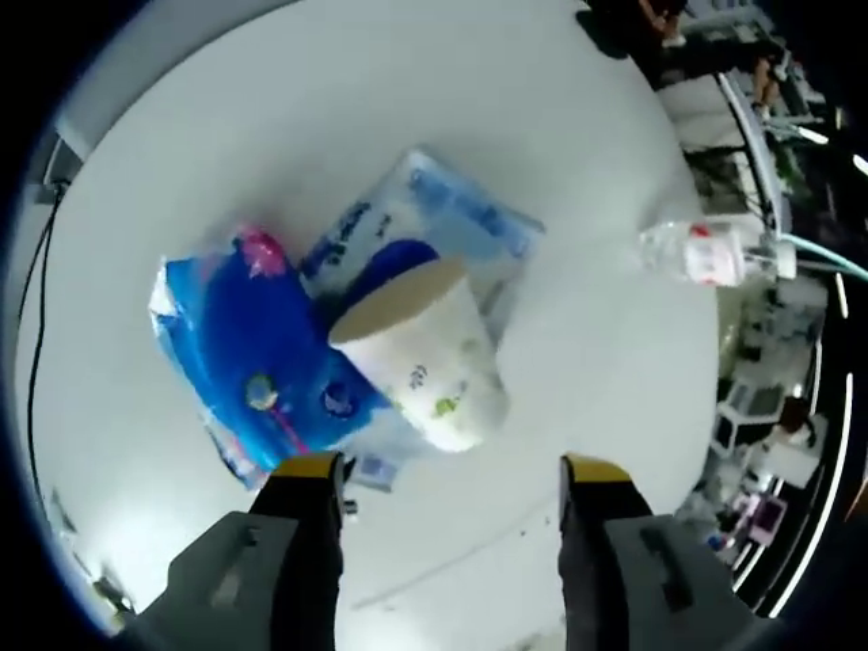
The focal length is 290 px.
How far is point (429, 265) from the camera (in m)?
0.141
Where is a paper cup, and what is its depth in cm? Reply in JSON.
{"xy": [414, 335], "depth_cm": 10.0}
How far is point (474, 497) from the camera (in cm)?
22.7
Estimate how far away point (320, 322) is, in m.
0.142
